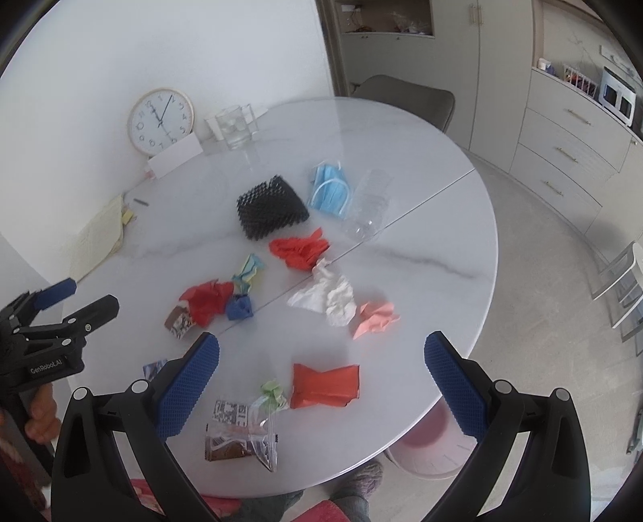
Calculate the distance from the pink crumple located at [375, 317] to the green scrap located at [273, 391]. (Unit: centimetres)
Approximately 15 cm.

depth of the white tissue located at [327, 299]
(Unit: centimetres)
30 cm.

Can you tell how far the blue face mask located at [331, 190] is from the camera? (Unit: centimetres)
The depth is 42 cm.

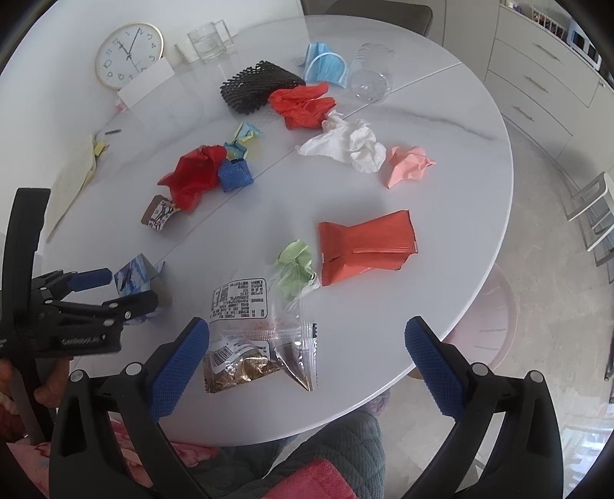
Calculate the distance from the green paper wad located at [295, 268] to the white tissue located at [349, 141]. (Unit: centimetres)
Approximately 14 cm.

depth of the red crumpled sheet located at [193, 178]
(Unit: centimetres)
24 cm.

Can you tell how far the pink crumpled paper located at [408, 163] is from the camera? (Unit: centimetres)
The depth is 20 cm.

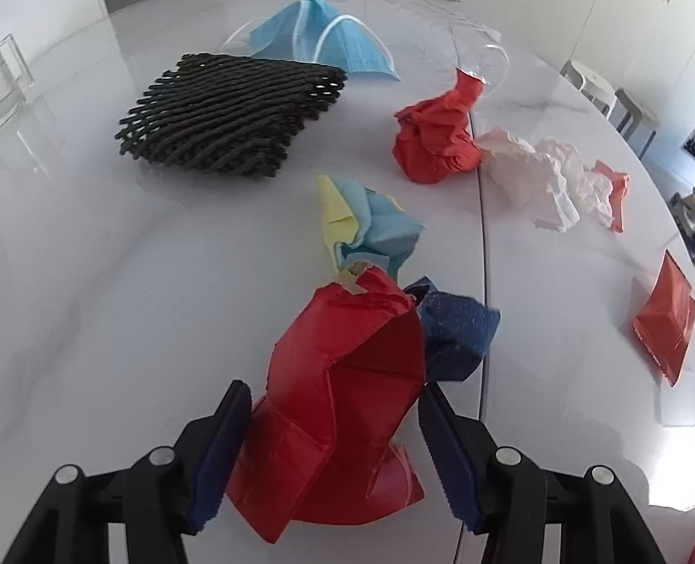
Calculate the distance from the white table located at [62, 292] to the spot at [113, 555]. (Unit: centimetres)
Approximately 14 cm.

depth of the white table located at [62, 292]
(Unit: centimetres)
14 cm.

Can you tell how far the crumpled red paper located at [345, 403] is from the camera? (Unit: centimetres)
The depth is 9 cm.

